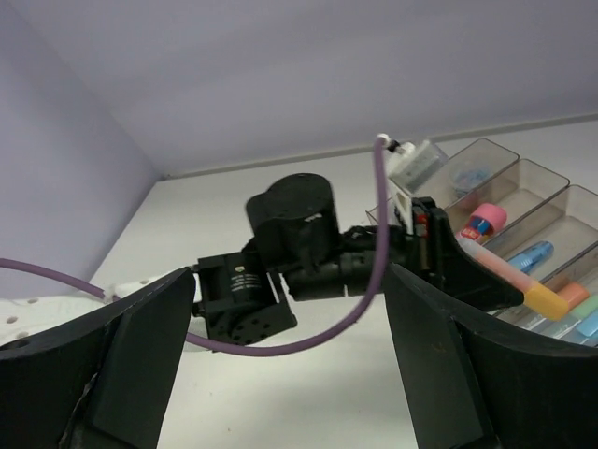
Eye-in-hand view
### Fingertips to the orange cap near 574,292, what's the distance (millimeters)? No need to be exact.
416 mm.

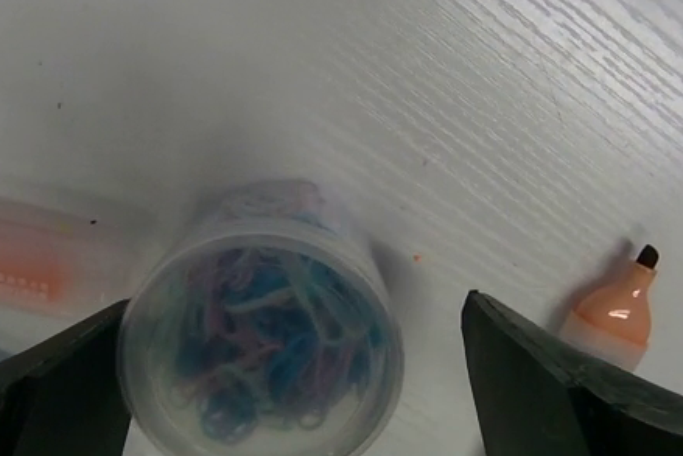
### Fingertips to the orange marker near 607,324, what's the distance (millimeters)? No need to be exact.
88 mm.

